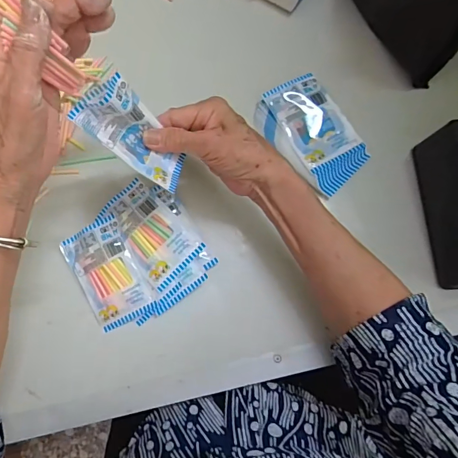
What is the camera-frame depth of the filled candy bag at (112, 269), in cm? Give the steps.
Edge pixels: (84, 228), (133, 321)
True size across the view ~ 10.6 cm
Size in the image = sqrt((133 - 84)**2 + (321 - 228)**2) = 105 px
Focal length ~ 400 px
Depth = focal length * true size / size in the image = 400 * 10.6 / 105 = 40.4 cm
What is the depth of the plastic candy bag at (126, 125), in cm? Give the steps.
Edge pixels: (76, 102), (178, 183)
True size across the view ~ 10.8 cm
Size in the image = sqrt((178 - 76)**2 + (183 - 102)**2) = 130 px
Depth = focal length * true size / size in the image = 400 * 10.8 / 130 = 33.2 cm
